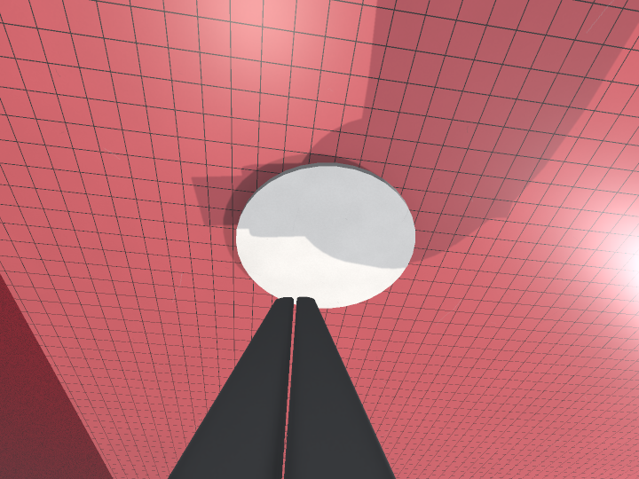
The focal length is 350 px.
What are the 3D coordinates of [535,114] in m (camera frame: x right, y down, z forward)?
(0.094, -0.054, 0.153)

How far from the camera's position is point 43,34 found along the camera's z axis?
0.133 m

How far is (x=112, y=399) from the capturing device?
29.2 cm

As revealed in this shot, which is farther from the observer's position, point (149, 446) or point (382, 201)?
point (149, 446)

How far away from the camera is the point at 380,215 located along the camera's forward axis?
0.588 ft

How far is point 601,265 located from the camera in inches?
8.13

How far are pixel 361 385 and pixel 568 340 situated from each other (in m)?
0.153

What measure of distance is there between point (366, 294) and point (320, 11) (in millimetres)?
147

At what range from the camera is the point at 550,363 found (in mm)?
265

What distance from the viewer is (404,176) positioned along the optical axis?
0.559ft

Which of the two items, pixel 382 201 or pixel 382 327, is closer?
pixel 382 201

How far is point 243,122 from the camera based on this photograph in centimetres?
15.4

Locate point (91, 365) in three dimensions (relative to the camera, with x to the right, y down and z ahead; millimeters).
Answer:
(-169, 93, 262)

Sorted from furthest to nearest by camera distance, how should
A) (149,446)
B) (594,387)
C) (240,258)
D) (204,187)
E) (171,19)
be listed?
(149,446)
(594,387)
(240,258)
(204,187)
(171,19)

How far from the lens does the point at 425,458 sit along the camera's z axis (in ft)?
1.201

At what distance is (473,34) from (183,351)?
0.252m

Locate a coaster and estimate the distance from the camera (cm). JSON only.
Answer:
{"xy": [326, 234], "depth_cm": 18.6}

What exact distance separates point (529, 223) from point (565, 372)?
0.161 meters
